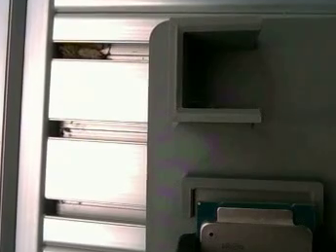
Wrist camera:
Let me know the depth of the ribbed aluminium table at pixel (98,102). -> about 19.3cm
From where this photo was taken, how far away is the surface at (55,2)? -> about 19.5cm
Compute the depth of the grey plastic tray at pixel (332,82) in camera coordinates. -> about 15.9cm
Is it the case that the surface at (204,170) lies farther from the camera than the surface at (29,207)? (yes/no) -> no
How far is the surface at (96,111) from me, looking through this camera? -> about 19.3cm
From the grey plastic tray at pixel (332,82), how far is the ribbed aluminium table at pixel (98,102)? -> about 10.8cm
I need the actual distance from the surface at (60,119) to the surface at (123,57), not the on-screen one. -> about 4.6cm
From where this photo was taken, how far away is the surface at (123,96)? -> about 18.9cm
